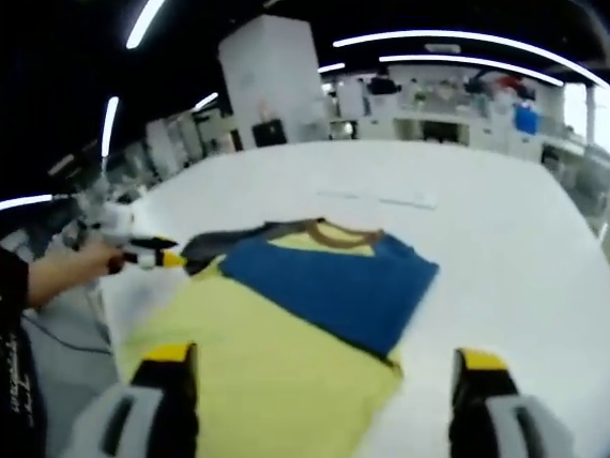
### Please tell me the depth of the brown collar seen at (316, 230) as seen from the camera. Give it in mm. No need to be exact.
398 mm.

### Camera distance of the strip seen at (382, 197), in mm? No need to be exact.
451 mm.

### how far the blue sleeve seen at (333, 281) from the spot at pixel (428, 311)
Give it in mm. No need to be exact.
127 mm.

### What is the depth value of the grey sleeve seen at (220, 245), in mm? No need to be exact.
431 mm.

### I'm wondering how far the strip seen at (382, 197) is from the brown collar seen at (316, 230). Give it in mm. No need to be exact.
167 mm.

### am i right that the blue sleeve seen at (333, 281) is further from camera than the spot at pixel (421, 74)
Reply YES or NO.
NO.

